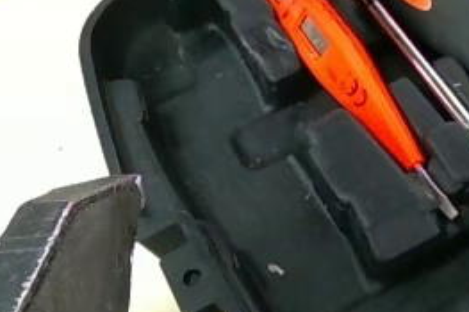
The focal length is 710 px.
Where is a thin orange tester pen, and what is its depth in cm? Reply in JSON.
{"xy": [337, 56], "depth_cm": 21.6}
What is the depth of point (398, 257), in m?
0.187
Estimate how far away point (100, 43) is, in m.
0.239
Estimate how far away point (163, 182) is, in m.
0.204
